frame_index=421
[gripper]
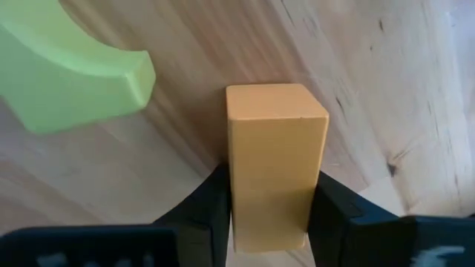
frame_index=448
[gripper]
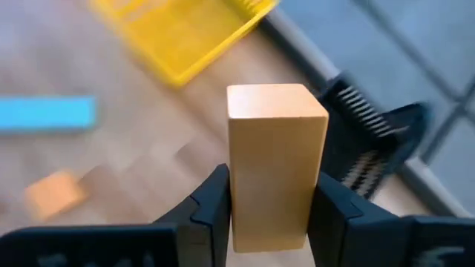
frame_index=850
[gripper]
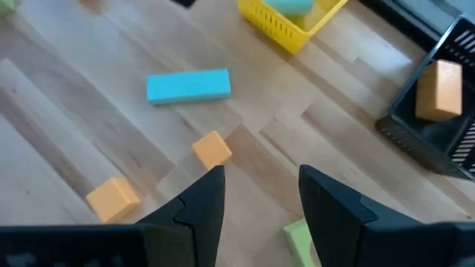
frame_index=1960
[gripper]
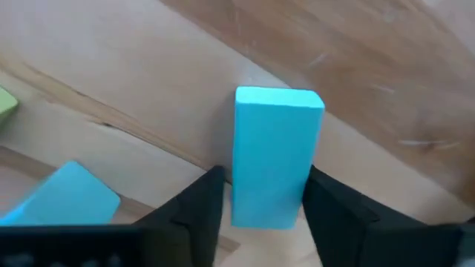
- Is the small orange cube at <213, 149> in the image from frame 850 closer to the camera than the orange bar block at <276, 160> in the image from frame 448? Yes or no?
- No.
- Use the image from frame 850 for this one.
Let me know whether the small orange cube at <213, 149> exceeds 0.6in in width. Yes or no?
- Yes.
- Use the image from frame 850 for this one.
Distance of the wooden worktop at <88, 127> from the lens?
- Roughly 10.2in.
